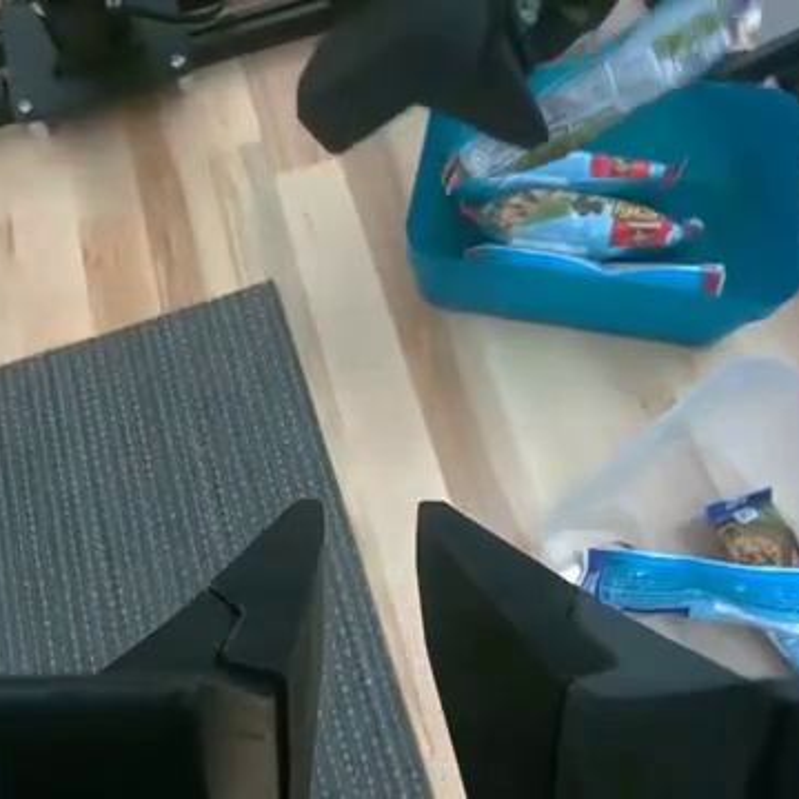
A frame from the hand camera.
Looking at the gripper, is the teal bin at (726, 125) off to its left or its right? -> To line up with the teal bin, the gripper must shift right.
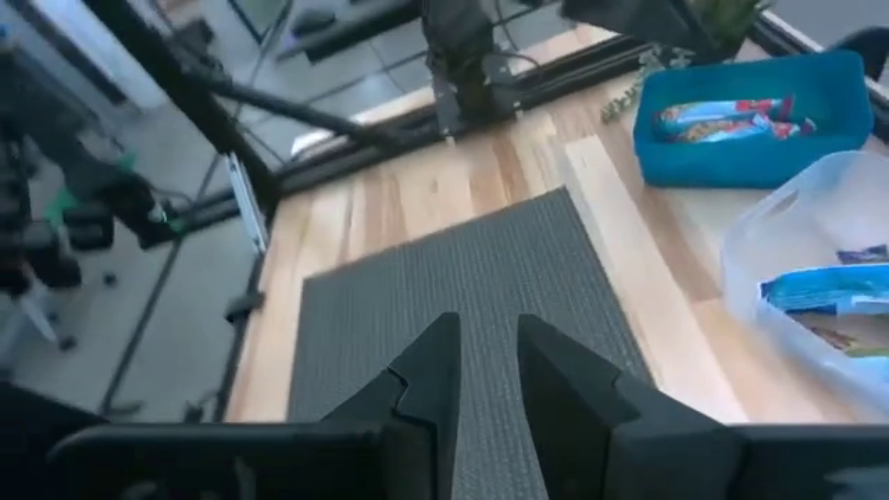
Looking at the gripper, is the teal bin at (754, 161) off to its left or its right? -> To line up with the teal bin, the gripper must shift right.
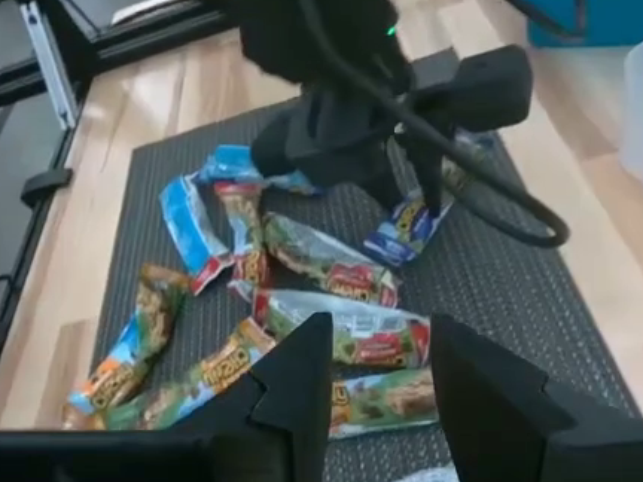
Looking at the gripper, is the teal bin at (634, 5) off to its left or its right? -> To line up with the teal bin at (634, 5), the gripper must shift right.
